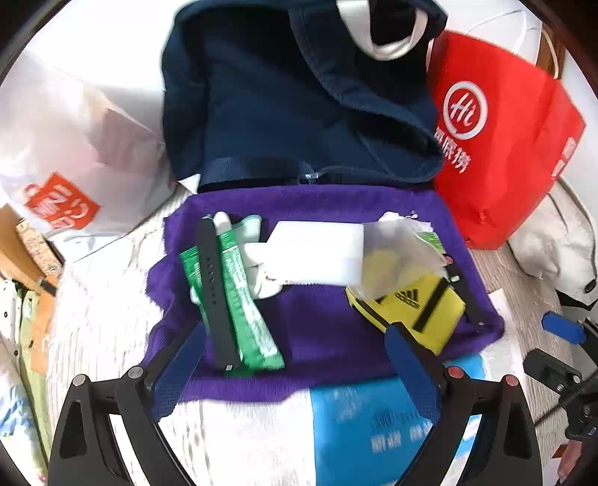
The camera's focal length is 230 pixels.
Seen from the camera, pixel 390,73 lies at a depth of 19.8 cm.
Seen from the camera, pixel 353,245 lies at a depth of 17.6 cm.
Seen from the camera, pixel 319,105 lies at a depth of 25.4 cm.
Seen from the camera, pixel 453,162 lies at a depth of 24.1 cm.
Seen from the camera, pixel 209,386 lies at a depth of 14.6 cm.
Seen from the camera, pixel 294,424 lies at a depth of 16.2 cm.
